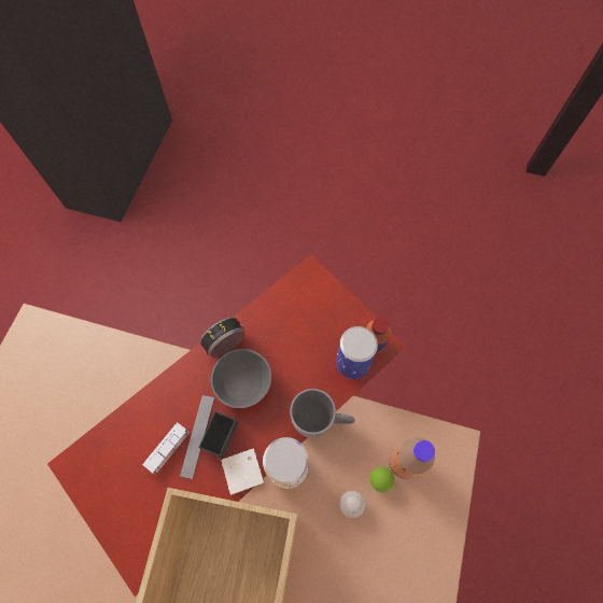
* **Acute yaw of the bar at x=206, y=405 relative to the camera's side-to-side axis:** 79 degrees
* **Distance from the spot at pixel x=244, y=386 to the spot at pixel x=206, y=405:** 81 mm
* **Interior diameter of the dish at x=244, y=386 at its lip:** 106 mm
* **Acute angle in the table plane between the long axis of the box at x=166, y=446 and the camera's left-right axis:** 54 degrees
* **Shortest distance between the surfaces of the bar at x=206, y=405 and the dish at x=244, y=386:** 19 mm
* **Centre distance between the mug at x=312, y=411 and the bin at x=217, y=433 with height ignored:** 174 mm
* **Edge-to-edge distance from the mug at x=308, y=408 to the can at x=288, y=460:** 21 mm
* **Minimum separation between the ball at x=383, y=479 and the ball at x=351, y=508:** 25 mm
